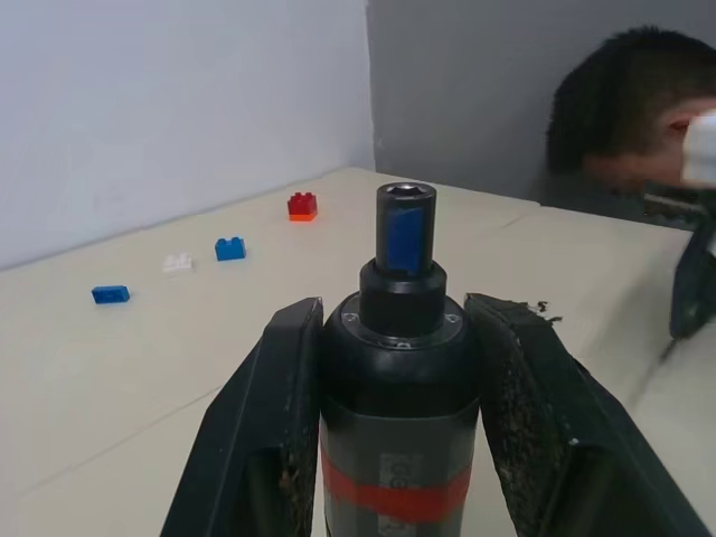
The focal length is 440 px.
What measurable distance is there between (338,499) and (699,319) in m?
0.258

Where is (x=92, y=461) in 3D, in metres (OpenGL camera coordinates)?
(-0.150, -0.108, -0.245)

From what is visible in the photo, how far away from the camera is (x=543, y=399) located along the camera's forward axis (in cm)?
6.1

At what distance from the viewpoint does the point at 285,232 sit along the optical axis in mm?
538

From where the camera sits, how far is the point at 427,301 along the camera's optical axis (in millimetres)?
78

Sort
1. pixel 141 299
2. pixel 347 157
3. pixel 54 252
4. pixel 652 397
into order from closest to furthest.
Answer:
pixel 652 397
pixel 141 299
pixel 54 252
pixel 347 157

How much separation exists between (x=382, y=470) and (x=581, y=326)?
0.283 meters

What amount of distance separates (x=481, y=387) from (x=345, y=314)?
0.096 ft

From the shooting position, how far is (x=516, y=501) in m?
0.071

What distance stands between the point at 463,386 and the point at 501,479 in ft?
0.057

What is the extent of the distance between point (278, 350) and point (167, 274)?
42.7 centimetres

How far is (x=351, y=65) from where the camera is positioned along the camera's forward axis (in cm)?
75.3

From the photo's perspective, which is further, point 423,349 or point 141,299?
point 141,299

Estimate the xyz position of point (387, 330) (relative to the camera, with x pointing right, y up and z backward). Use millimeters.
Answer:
(5, -11, -80)

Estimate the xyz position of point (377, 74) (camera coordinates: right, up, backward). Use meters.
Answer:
(0.034, 0.346, -0.772)

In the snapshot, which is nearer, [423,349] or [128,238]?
[423,349]

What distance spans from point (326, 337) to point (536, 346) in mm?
37

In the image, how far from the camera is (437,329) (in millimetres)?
82

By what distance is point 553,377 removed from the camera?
0.063 meters

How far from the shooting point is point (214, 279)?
438mm

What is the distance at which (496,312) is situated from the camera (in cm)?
8.0

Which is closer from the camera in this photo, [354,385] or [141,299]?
[354,385]

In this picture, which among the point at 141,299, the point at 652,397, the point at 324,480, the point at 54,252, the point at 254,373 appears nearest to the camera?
the point at 254,373
